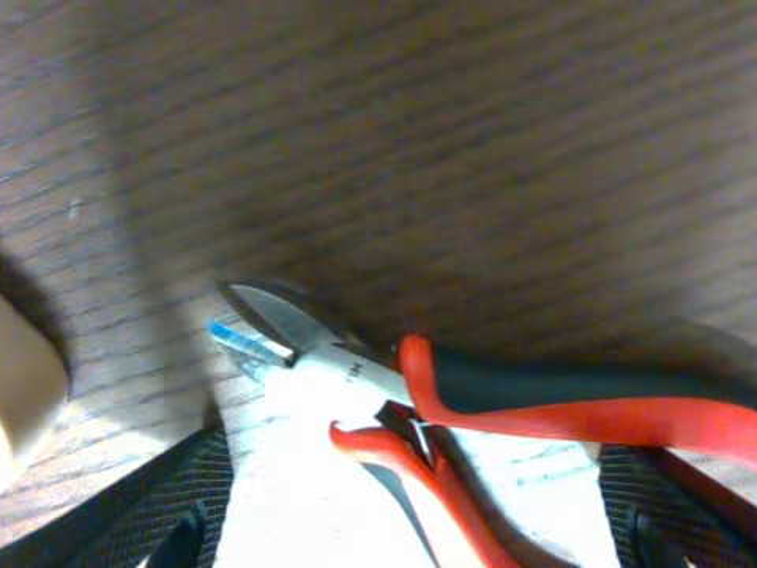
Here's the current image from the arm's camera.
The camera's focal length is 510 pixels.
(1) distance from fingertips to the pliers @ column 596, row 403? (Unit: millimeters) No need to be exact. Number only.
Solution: 36
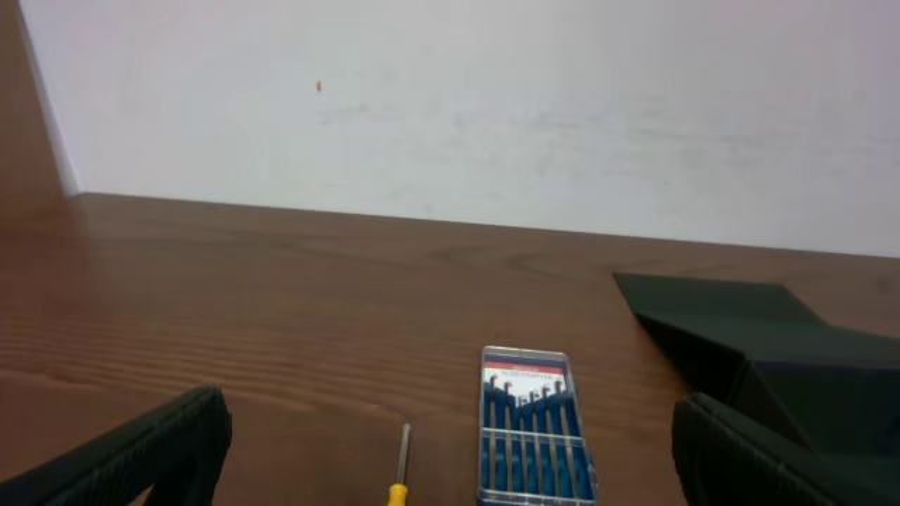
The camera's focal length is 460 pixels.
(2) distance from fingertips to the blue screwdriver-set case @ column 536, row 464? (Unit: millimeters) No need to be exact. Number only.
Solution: 214
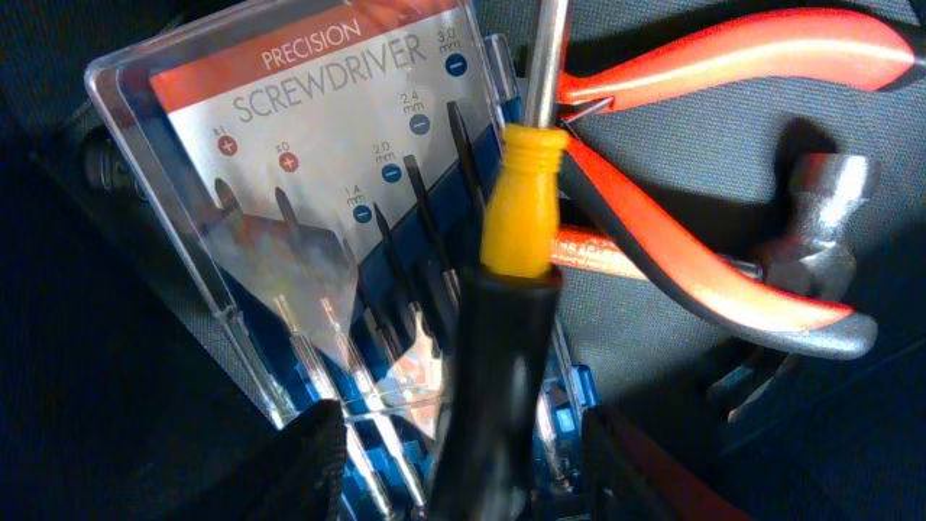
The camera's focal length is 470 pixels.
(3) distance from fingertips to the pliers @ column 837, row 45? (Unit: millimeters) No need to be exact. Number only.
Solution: 109
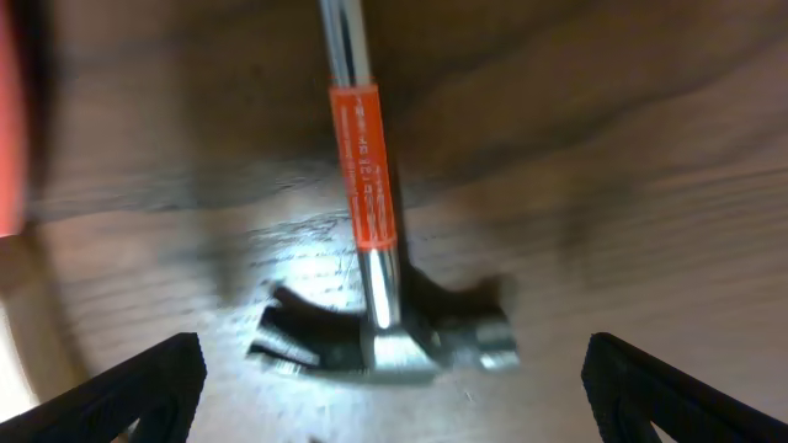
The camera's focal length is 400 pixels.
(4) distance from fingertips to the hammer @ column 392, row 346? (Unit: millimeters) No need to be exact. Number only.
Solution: 7
